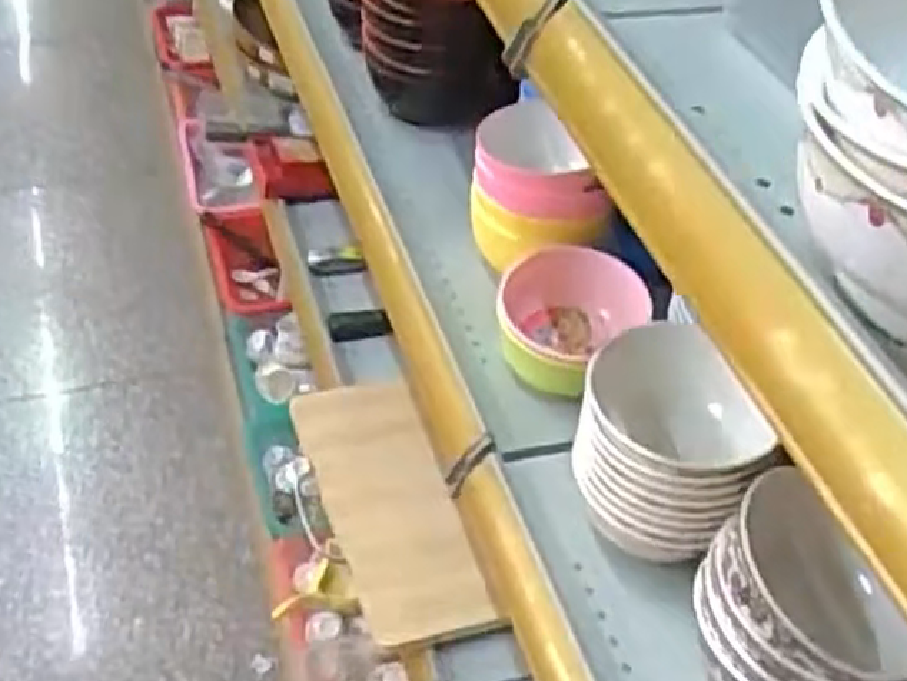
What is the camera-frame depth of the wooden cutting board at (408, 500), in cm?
104.0
